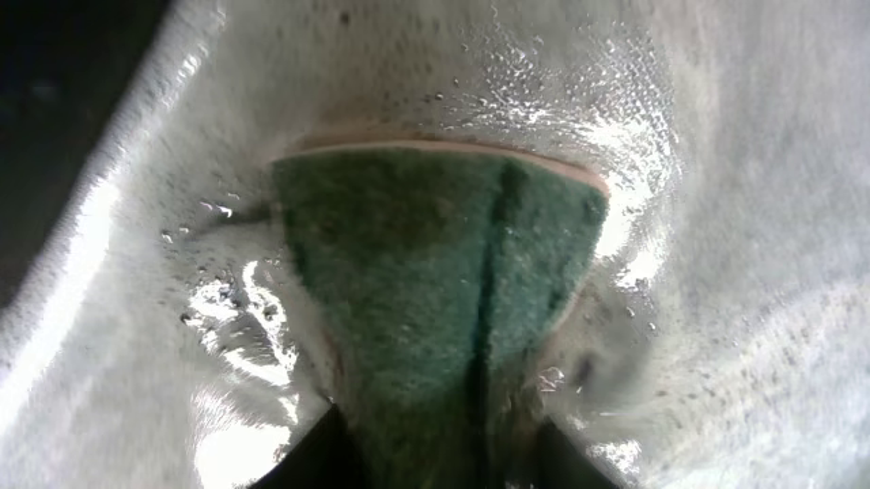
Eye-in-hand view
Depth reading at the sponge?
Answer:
roughly 66 millimeters
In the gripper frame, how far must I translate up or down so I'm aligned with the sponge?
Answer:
up by 45 millimeters
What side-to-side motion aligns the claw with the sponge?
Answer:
right by 2 millimeters
